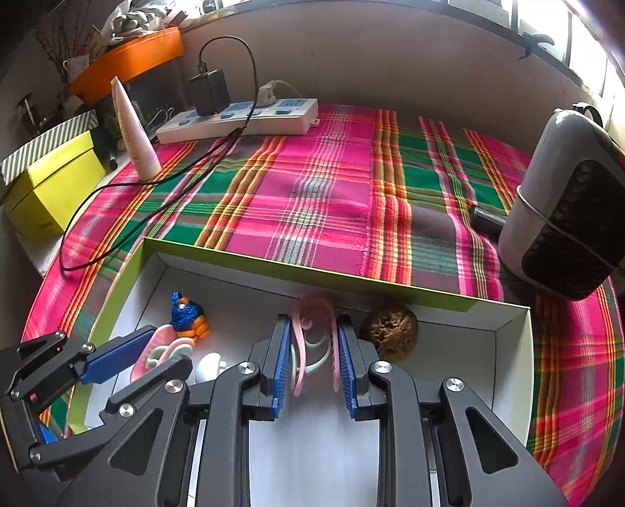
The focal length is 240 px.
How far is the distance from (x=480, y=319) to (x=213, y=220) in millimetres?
201

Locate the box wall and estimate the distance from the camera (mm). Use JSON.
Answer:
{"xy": [312, 273], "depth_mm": 113}

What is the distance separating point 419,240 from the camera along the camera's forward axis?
0.525 ft

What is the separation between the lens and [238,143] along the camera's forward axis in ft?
0.85

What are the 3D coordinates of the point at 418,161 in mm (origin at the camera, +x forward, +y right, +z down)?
(220, 114, -105)

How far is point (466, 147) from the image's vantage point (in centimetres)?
24.4

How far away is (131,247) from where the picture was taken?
0.18 meters

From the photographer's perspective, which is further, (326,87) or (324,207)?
(326,87)

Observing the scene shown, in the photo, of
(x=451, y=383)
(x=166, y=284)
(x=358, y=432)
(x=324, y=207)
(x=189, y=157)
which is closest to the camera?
(x=451, y=383)

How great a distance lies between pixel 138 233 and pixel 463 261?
0.917 feet

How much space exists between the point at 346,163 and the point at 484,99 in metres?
0.33

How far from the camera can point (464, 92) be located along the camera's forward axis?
0.27 meters

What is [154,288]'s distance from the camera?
0.15 m

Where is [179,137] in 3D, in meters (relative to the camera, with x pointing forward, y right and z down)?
(0.290, -0.199, -0.189)

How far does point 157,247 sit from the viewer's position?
0.14m

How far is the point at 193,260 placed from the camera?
139 mm

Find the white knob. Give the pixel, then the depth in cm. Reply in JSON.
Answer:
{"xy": [208, 367], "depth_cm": 10.2}

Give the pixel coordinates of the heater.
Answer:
(566, 206)

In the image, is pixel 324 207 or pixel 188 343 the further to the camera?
pixel 324 207

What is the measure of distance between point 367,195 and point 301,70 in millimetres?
335
